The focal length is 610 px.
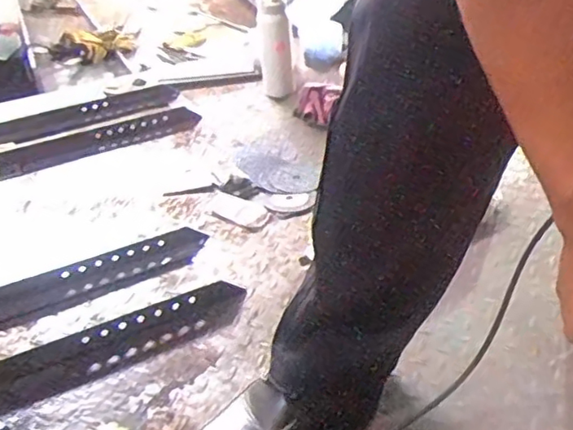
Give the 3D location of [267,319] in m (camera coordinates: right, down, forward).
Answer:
(-0.028, 0.158, 0.913)

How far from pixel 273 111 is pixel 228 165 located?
1.003 feet

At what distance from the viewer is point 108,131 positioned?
4.726ft

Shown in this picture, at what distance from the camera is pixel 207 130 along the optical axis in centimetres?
144.8

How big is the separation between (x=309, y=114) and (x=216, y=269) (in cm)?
55.9

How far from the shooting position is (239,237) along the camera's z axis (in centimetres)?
108.3

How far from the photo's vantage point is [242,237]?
108.4 centimetres

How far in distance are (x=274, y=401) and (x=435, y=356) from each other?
0.245 meters

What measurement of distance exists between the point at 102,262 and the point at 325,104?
2.181 feet

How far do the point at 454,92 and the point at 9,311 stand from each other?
2.483 feet

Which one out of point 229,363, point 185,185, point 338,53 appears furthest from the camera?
point 338,53

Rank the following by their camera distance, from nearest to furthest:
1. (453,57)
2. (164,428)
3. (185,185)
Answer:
1. (453,57)
2. (164,428)
3. (185,185)

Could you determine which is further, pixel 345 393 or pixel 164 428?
pixel 164 428

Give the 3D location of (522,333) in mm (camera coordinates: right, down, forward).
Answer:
(339, 170, 850)

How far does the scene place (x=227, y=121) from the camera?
1.496 m

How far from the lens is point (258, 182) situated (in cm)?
122.1

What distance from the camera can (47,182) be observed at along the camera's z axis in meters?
1.322

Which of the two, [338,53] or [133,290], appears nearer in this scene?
[133,290]

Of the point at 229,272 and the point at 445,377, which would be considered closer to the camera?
the point at 445,377

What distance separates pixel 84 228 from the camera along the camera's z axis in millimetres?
1156

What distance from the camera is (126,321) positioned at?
89.2 centimetres

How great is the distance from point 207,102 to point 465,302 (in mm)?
941

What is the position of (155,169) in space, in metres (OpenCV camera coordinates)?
(-0.277, -0.096, 1.317)
